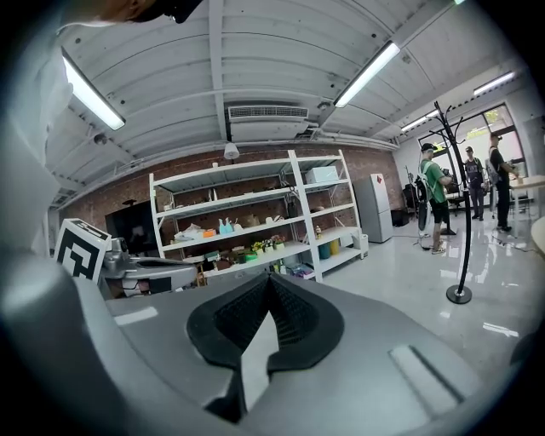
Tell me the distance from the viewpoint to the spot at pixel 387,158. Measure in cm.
Roughly 326.7 cm.
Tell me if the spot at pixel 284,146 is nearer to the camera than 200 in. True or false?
True.
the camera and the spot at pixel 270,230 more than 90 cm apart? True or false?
True.
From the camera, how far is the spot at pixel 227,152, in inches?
59.8 in.
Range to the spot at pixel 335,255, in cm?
Looks like 202.3 cm.
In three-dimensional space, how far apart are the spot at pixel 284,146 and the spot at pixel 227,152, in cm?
My estimate is 131.9 cm.
